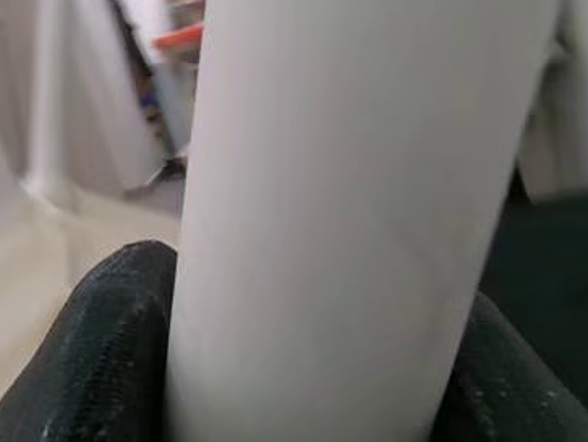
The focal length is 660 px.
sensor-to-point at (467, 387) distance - 71 mm
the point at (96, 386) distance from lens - 63 mm
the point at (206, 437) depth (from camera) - 66 mm
